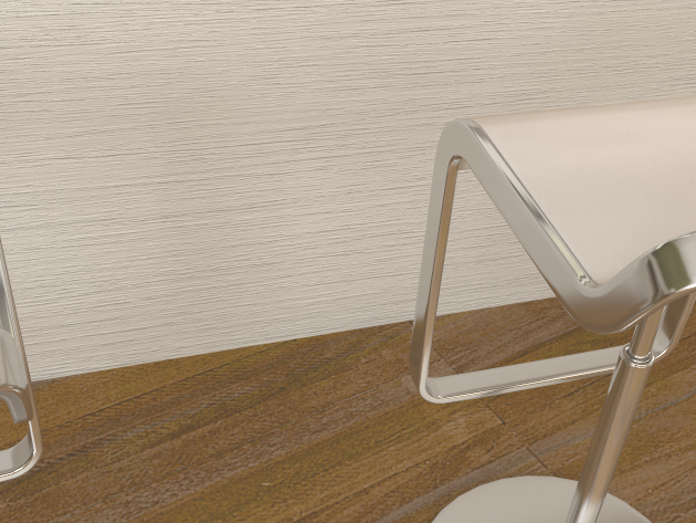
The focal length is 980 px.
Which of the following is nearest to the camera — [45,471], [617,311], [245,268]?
[617,311]

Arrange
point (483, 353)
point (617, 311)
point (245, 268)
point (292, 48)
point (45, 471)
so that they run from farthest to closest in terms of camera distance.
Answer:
point (483, 353)
point (245, 268)
point (45, 471)
point (292, 48)
point (617, 311)

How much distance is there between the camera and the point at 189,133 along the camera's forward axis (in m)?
1.48

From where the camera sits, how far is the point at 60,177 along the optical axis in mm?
1462

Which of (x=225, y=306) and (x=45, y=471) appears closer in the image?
(x=45, y=471)

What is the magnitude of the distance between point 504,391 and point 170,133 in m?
0.62

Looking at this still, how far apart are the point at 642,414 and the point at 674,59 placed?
0.62 metres

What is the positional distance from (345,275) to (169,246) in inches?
12.8

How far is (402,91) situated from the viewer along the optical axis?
5.05ft

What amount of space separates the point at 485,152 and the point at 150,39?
611 mm

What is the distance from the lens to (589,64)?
63.4 inches

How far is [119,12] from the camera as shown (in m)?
1.33

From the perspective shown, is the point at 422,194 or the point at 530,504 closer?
the point at 530,504

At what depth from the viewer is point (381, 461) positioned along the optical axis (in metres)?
1.59

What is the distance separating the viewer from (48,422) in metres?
1.62

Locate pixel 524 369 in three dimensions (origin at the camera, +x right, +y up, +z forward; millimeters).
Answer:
(246, -151, 1357)

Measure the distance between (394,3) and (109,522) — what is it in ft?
2.88

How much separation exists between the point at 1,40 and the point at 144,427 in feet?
2.15

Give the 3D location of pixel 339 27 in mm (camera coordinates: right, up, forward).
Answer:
(-12, 342, 1439)

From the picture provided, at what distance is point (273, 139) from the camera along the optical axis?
153cm

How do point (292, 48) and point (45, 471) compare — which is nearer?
point (292, 48)

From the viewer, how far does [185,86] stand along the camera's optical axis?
1429mm

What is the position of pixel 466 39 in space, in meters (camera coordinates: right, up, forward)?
(0.18, 0.34, 1.51)
